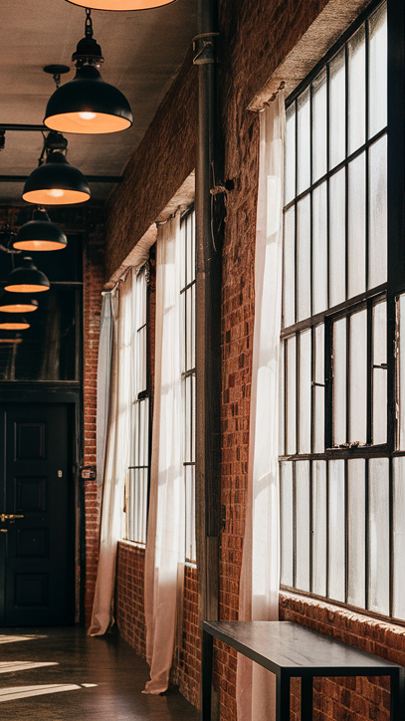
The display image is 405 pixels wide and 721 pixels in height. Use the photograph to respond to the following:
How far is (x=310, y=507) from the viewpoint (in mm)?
5274

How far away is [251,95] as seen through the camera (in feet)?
19.7

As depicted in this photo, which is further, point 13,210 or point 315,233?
point 13,210

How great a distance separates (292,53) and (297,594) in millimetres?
2392

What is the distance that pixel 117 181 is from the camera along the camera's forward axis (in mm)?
10367

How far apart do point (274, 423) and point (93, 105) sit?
1622 millimetres

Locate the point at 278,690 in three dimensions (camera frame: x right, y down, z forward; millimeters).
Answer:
(244, 1067, 3807)

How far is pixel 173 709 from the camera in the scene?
7302 mm

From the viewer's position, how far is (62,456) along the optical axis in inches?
484

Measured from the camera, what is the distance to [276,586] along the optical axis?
537cm

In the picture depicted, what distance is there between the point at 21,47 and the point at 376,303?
4.22 meters

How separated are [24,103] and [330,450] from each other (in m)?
5.13

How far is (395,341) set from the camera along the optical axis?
14.0 feet

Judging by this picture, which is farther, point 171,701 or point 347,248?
point 171,701

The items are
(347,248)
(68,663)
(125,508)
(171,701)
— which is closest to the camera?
(347,248)

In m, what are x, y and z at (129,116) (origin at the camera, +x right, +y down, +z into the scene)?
(-0.32, -1.08, 5.42)

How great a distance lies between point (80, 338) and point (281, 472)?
22.3 feet

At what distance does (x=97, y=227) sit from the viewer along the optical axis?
12389 mm

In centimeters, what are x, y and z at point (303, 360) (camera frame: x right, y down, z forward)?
(46, 0, 551)

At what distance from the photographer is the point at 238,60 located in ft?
20.7

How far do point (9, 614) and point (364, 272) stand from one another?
827cm

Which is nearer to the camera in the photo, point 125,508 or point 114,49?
point 114,49

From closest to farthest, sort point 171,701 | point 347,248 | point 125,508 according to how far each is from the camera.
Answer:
point 347,248 < point 171,701 < point 125,508
